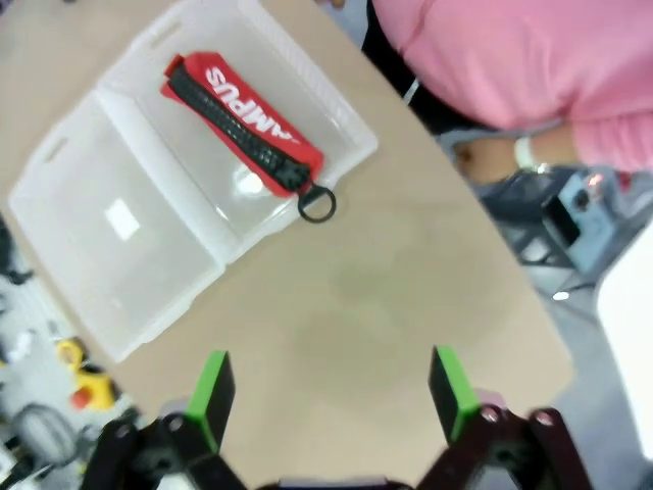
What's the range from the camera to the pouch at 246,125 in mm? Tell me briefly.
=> It's about 349 mm away.
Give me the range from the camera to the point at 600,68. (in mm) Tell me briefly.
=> Maybe 251 mm.
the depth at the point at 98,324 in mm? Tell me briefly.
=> 427 mm from the camera.
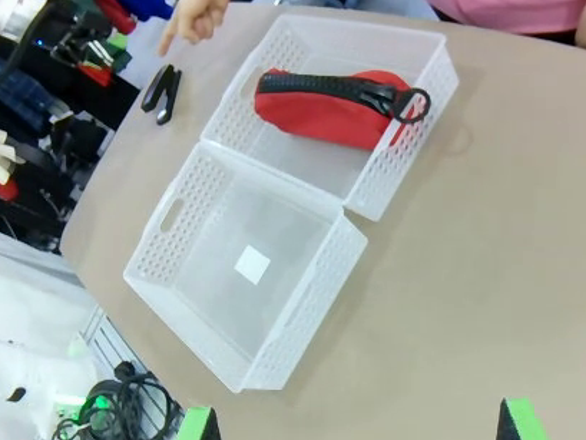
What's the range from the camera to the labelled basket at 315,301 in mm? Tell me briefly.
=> It's about 528 mm away.
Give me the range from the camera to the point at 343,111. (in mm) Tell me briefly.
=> Maybe 576 mm.
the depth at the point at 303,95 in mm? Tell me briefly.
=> 589 mm from the camera.
